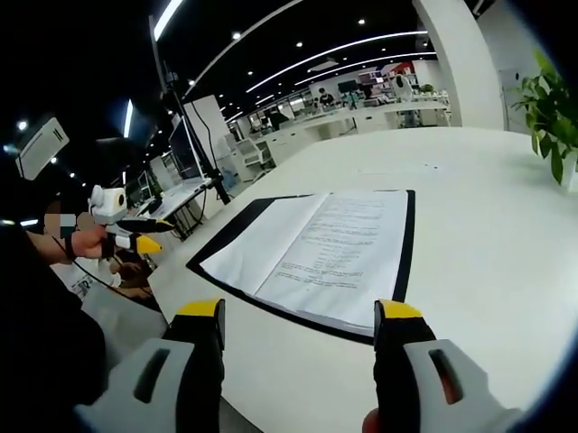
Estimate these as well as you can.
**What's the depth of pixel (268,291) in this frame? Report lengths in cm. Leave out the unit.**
26.1

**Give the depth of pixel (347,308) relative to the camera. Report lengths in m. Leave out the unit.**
0.191

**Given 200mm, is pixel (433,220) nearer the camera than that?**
nope

